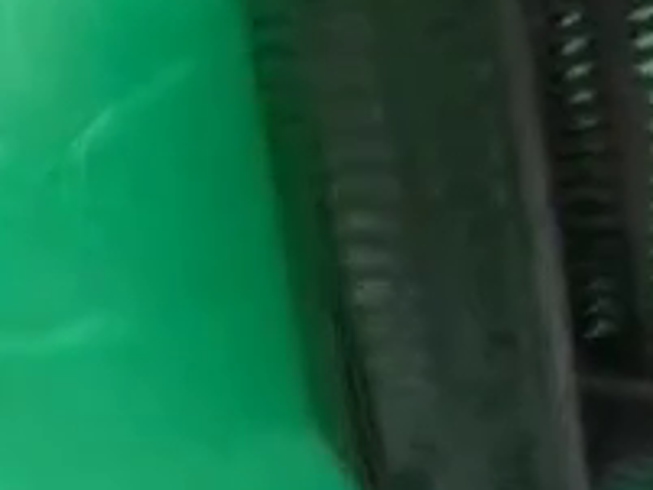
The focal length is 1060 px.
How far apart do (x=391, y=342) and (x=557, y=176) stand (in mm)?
100

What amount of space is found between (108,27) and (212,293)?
0.212 feet

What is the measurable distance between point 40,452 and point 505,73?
0.145 m

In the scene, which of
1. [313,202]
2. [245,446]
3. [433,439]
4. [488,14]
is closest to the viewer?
[488,14]

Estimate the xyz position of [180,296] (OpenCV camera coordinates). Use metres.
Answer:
(-0.033, 0.013, 0.264)

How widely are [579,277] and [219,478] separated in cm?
11.3

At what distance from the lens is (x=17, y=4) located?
0.242m

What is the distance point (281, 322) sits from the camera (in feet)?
0.904

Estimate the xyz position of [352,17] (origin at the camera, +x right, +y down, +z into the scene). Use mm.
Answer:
(6, -42, 201)

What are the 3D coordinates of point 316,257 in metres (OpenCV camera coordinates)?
(-0.001, 0.003, 0.245)

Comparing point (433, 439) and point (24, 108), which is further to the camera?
point (24, 108)

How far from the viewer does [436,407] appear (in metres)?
0.213

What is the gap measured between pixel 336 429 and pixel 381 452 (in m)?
0.037

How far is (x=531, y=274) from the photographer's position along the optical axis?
17.8 centimetres

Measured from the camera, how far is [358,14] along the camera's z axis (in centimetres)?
19.9

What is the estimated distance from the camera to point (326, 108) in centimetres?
21.7

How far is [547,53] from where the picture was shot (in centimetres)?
28.7

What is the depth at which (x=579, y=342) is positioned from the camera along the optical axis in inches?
11.91

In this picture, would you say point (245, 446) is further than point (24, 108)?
Yes

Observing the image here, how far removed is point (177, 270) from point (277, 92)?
50 millimetres

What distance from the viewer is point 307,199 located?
0.244m

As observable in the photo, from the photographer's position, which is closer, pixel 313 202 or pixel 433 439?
pixel 433 439

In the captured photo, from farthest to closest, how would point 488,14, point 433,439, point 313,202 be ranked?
1. point 313,202
2. point 433,439
3. point 488,14
